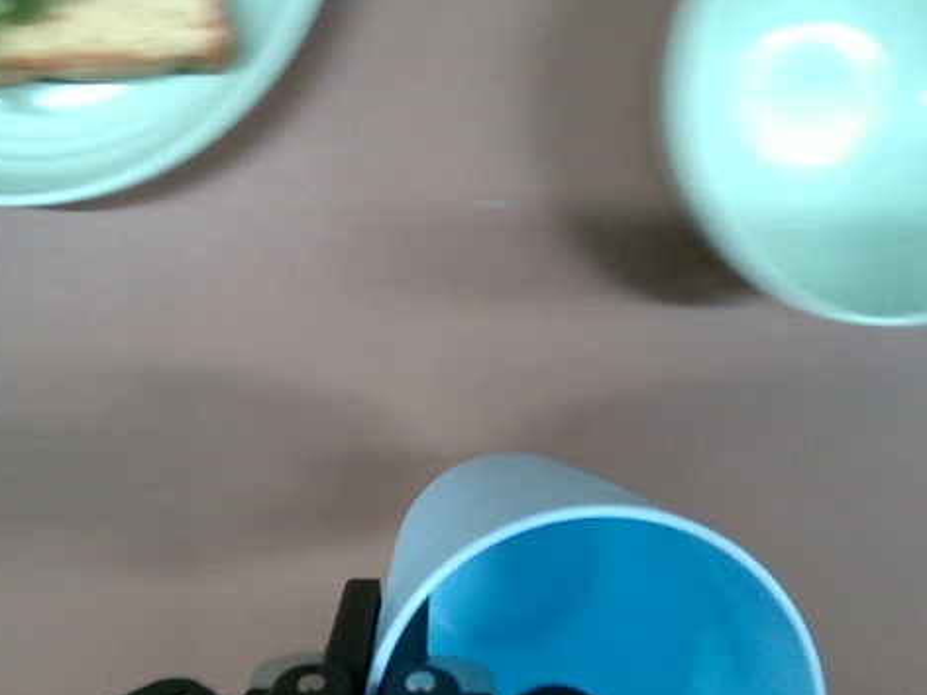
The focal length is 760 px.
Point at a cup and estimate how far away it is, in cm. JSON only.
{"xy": [554, 578], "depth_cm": 20.1}
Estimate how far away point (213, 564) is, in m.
0.275
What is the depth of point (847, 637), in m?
0.304
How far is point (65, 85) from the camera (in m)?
0.230
